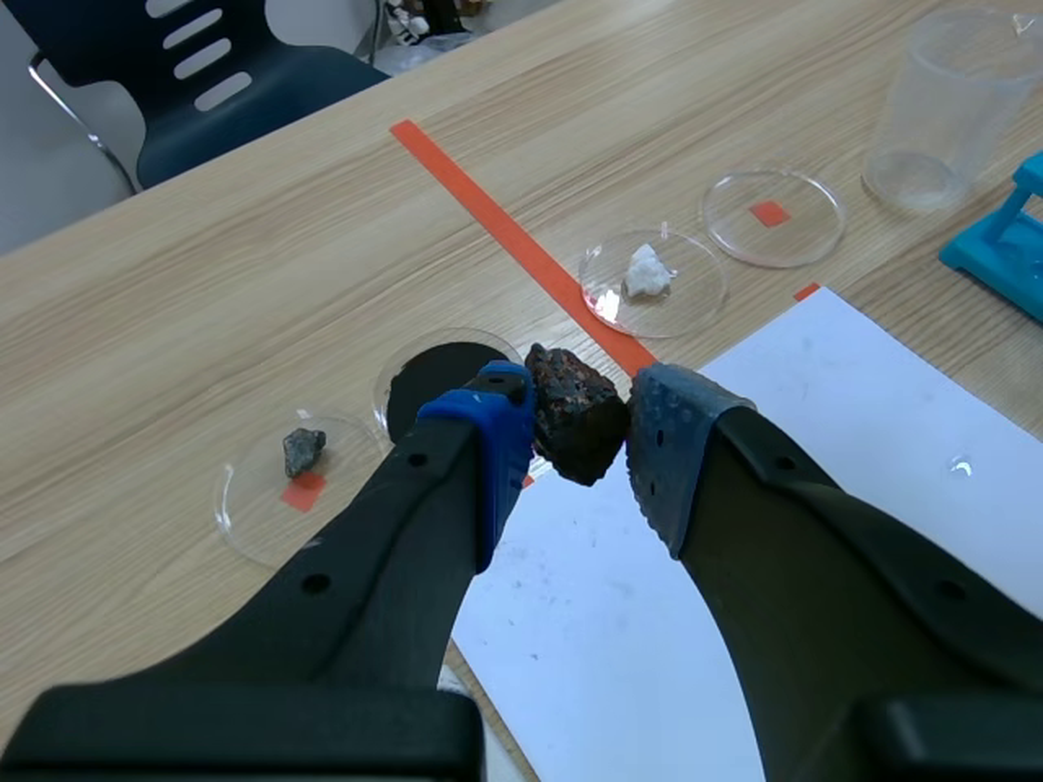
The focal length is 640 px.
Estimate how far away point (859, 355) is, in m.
0.360
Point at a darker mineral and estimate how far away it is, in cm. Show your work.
Position in the image: (580, 411)
Edge pixels: (538, 452), (596, 371)
Apparent span = sqrt((596 - 538)^2 + (452 - 371)^2) = 100 px
Real span: about 2.5 cm
Distance from the camera = focal length * real span / apparent span = 640 * 2.5 / 100 = 16.0 cm
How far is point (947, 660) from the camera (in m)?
0.066
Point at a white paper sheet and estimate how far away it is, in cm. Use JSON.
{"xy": [589, 636], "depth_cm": 29.1}
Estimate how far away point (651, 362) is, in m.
0.369
